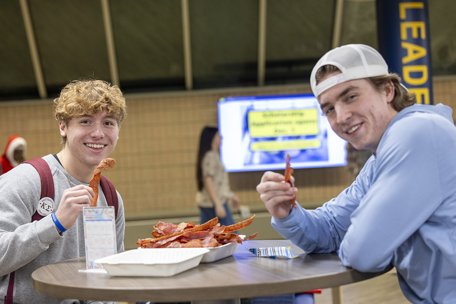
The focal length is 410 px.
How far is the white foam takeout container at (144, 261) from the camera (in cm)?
112.5
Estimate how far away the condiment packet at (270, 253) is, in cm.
136.0
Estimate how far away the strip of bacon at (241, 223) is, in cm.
140.2
